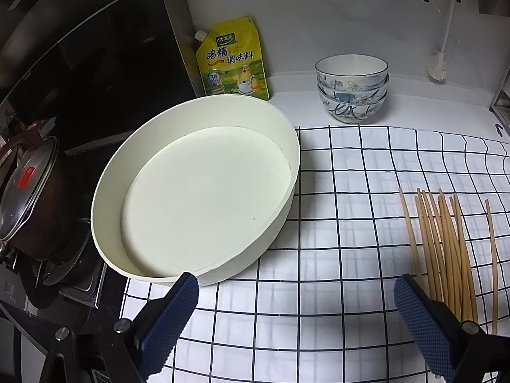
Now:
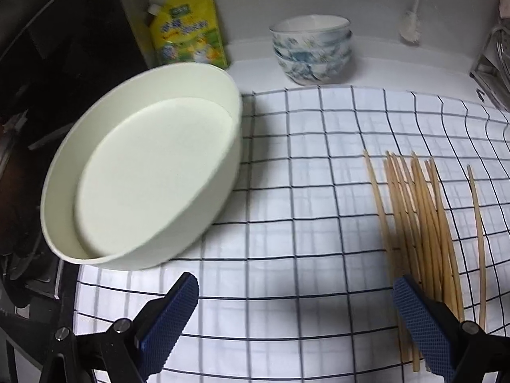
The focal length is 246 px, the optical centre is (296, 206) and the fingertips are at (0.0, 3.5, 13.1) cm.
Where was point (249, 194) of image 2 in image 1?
[300, 224]
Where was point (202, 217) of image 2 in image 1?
[263, 243]
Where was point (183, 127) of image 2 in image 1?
[236, 156]
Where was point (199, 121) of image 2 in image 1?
[251, 151]
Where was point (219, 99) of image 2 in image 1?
[270, 133]
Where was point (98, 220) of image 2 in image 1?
[147, 237]
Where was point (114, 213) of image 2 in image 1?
[166, 232]
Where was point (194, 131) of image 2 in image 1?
[247, 161]
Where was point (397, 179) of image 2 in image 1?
[426, 214]
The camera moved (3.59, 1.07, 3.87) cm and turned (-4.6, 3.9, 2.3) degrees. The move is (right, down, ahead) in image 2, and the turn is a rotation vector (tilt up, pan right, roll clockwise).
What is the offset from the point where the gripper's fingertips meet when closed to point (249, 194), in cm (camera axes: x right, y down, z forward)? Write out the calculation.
Same point in image 1: (300, 224)
Lens distortion: small
With the camera's turn undone = (300, 224) rotated by (4.6, -3.9, -2.3) degrees = (284, 204)
Disparity in x = 284 - 249 = 35 px
Pixels from centre = 284 - 296 = -12 px
Depth = (focal length · move right - pixels from centre · move ahead) / disparity = (246 · 3.59 - (-12) · 3.87) / 35 = (883.14 - (-46.44)) / 35 = 929.58 / 35 = 26.6 cm
Right of the camera = (x - centre x) · depth / focal length = (249 - 296) · 26.6 / 246 = -5.1 cm
Down from the camera = (y - centre y) · depth / focal length = (194 - 206) · 26.6 / 246 = -1.3 cm
Offset = (right, down, depth) - fingertips = (-5.1, -1.3, 26.6) - (0.0, 3.5, 13.1) = (-5.1, -4.8, 13.5) cm
Would closing now pinch that exact spot? no
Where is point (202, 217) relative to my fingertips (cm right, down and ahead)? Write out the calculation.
Same point in image 1: (263, 243)
Lens distortion: too large to triangulate
Estimated depth ≈ 20.6 cm
Right of the camera ≈ -8.3 cm
Down from the camera ≈ 0.9 cm
Offset = (right, down, depth) - fingertips = (-8.3, 0.9, 20.6) - (0.0, 3.5, 13.1) = (-8.3, -2.6, 7.5) cm
Would closing now pinch that exact spot? no
